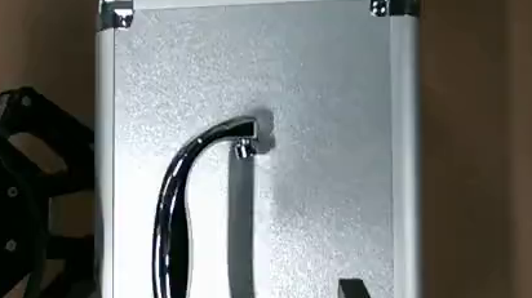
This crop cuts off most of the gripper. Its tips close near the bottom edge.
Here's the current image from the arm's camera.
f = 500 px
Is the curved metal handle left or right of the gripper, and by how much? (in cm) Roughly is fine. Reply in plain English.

3 cm left, approximately.

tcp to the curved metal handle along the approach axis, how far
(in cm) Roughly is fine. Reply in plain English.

About 7 cm.

